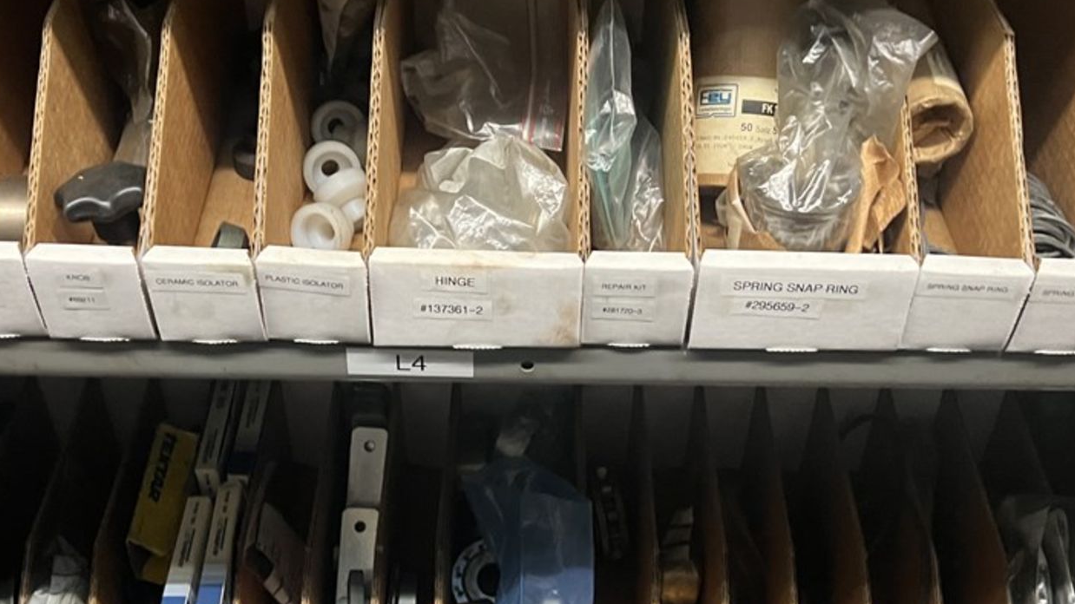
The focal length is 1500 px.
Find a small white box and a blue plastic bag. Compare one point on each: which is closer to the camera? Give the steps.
Small white box: pixel (802, 300), depth ≈ 65.7 cm
Blue plastic bag: pixel (537, 577), depth ≈ 86.2 cm
Compare the depths: 65.7 < 86.2
Closer to the camera: small white box
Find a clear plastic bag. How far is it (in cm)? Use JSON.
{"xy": [612, 90], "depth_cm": 72.0}
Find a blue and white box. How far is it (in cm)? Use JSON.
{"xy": [219, 585], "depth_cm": 83.6}
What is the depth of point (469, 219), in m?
0.70
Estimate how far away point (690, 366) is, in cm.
68.6
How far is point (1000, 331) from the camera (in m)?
0.67
